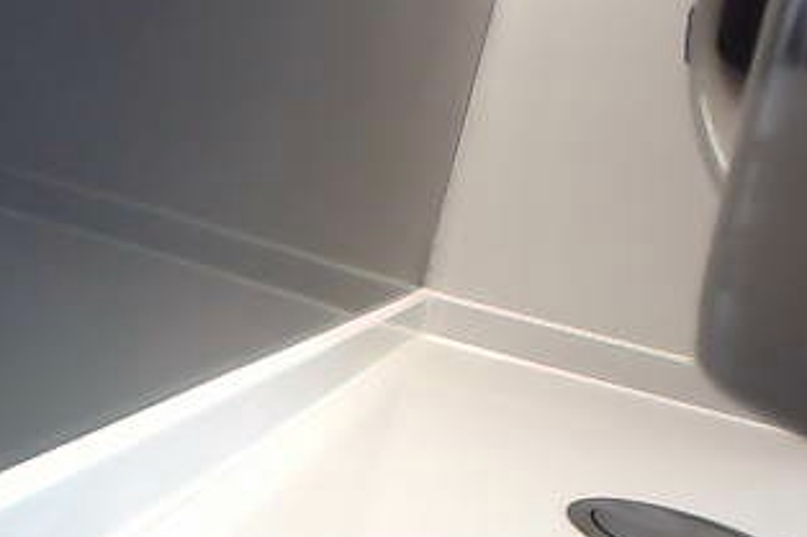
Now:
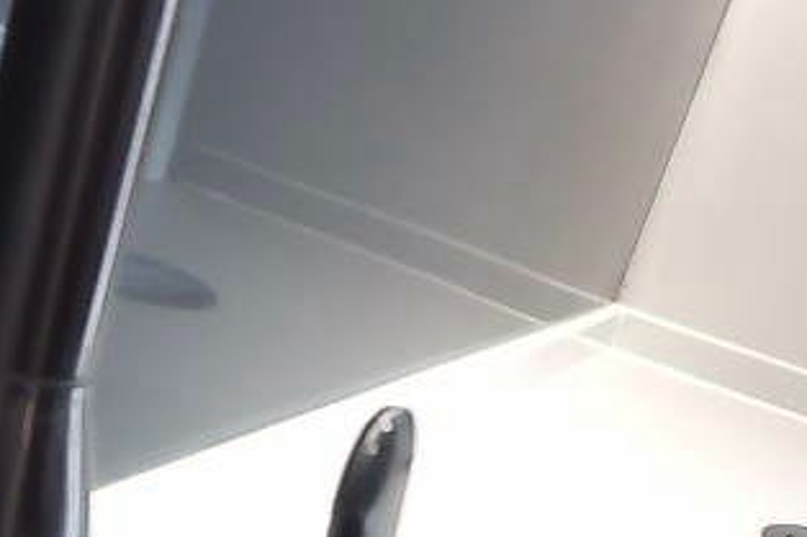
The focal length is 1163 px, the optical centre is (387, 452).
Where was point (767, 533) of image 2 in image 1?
[572, 510]
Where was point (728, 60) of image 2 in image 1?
[509, 37]
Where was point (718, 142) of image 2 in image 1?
[507, 119]
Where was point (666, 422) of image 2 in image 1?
[478, 404]
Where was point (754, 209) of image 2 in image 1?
[547, 184]
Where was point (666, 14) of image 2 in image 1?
out of view
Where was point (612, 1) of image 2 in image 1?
out of view
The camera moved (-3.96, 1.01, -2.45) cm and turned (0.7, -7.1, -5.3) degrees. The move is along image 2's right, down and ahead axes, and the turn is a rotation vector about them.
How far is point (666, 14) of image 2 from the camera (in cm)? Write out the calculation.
Match in image 1: out of view, so can't triangulate
Depth ≈ 100.2 cm
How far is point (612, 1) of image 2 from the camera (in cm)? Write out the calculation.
Match in image 1: out of view, so can't triangulate
Depth ≈ 82.5 cm
